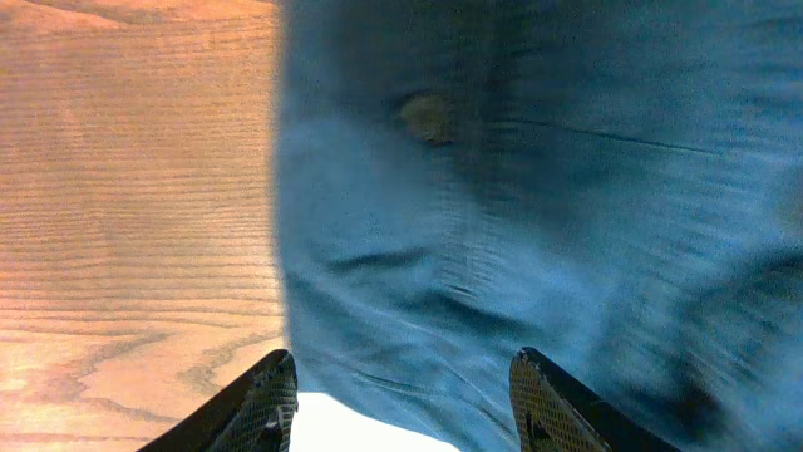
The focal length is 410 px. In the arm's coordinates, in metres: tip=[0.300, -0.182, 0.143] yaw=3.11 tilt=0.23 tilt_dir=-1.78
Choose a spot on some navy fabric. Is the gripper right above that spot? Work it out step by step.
Navy fabric: pixel (581, 234)
Where the gripper would land: (392, 225)
Offset right in the image ≈ 0.109 m
Offset up in the image ≈ -0.004 m
Image right, in the arm's axes = (cos(yaw), sin(yaw)) = (cos(3.11), sin(3.11)) = (-1.000, 0.032)
Image up, in the arm's axes = (-sin(yaw), cos(yaw)) = (-0.032, -1.000)
Move = offset right × image right + offset up × image up = 0.109 × (-1.000, 0.032) + (-0.004) × (-0.032, -1.000) = (-0.109, 0.007) m
Target = tip + move = (0.300, -0.182) + (-0.109, 0.007) = (0.191, -0.175) m
Distance to move = √((-0.109)² + 0.007²) = 0.109 m
Lined up (within 0.02 m)? 0.109 ≥ 0.02, so no
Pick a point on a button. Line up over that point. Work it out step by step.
Button: pixel (424, 113)
Where the gripper would land: (392, 225)
Offset right in the image ≈ 0.017 m
Offset up in the image ≈ 0.064 m
Image right, in the arm's axes = (cos(yaw), sin(yaw)) = (cos(3.11), sin(3.11)) = (-1.000, 0.032)
Image up, in the arm's axes = (-sin(yaw), cos(yaw)) = (-0.032, -1.000)
Move = offset right × image right + offset up × image up = 0.017 × (-1.000, 0.032) + 0.064 × (-0.032, -1.000) = (-0.019, -0.063) m
Target = tip + move = (0.300, -0.182) + (-0.019, -0.063) = (0.281, -0.245) m
Distance to move = √((-0.019)² + (-0.063)²) = 0.066 m
Lined up already (within 0.02 m)? 0.066 ≥ 0.02, so no
